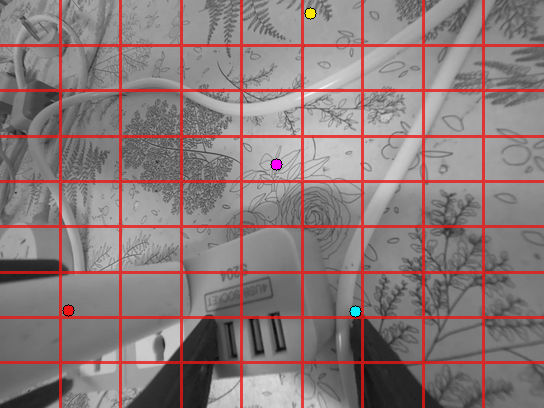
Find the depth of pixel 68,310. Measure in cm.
7.2
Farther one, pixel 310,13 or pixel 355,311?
pixel 310,13
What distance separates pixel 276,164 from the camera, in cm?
13.2
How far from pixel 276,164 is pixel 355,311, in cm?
8.1
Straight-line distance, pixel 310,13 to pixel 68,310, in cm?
17.3
